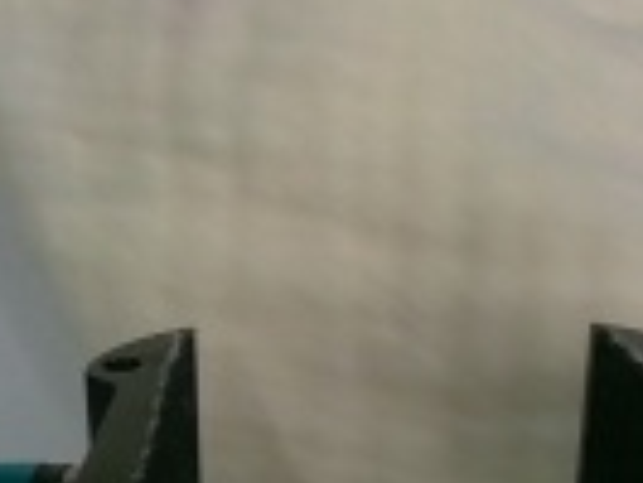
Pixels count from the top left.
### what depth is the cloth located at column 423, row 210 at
161 millimetres

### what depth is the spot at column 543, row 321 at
150 millimetres

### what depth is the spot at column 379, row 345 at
152 millimetres

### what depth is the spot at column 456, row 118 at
166 millimetres

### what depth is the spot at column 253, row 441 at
141 millimetres

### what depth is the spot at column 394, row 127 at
167 millimetres

